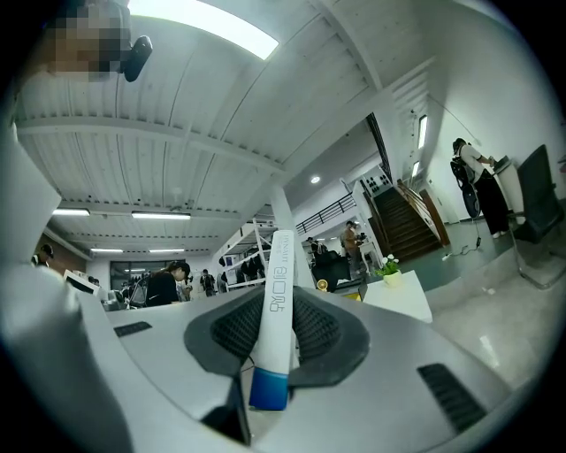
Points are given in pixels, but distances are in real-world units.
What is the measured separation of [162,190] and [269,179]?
217.8 cm

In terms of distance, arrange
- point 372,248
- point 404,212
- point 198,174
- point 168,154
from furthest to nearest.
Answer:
point 404,212, point 372,248, point 198,174, point 168,154

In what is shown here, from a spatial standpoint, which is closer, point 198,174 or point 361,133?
point 198,174

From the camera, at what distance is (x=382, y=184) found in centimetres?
687.8

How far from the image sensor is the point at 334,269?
1684mm

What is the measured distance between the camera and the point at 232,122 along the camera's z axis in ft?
4.798

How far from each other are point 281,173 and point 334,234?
666.7 cm

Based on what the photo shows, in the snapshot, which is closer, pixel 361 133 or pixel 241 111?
pixel 241 111

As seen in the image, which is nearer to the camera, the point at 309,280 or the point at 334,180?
the point at 309,280

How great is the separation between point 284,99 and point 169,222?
12.682 ft

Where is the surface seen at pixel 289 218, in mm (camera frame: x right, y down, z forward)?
(155, -84, 2444)

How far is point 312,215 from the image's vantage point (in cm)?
861.1

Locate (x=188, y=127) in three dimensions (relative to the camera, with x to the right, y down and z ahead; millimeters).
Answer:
(-1060, -1101, 1164)

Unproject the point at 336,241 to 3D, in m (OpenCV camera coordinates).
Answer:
(3.471, 1.102, 8.012)

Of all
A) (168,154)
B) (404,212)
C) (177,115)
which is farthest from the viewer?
(404,212)

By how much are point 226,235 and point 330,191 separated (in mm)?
6547

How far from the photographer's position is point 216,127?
1450 mm

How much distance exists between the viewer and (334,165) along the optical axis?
6.680 metres

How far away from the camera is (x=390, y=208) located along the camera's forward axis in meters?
4.303

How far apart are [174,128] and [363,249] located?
4355 mm

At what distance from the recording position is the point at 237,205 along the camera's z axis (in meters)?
3.369

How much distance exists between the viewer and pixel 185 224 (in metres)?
3.413

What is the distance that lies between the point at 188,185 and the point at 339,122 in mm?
2806
